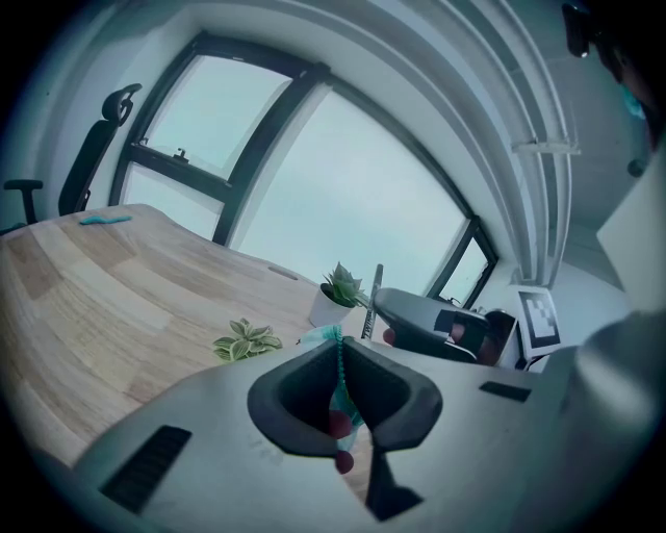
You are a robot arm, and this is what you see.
- Which one is more in the foreground, pixel 324,206 or pixel 392,313? Tell me briefly.
- Pixel 392,313, by the look of it.
- What's the z-distance of pixel 444,276 from the camera, in metres? Tell me briefly.
- 1.276 meters from the camera.
- Work out which of pixel 299,168 and pixel 454,273 is closer to the camera. Answer in a sentence.
- The nearer one is pixel 299,168.
- For this image, determine the depth of pixel 237,145. Use metres. Tell me briefly.
- Close to 0.636 meters.
- Based on this photo, what's the distance between pixel 341,351 and pixel 444,276, in metres? Answer in a sentence.
- The distance is about 1.543 meters.
- dist pixel 392,313 to pixel 237,145, in metres? Tell me briefly.
- About 1.023 meters, straight-line.
